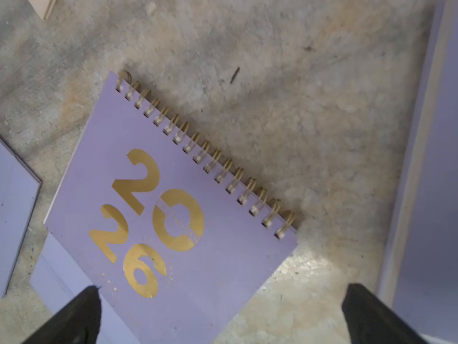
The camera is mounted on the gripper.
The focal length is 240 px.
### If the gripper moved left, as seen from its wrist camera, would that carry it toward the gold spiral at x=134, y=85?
yes

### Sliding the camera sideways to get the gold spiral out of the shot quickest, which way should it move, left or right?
right

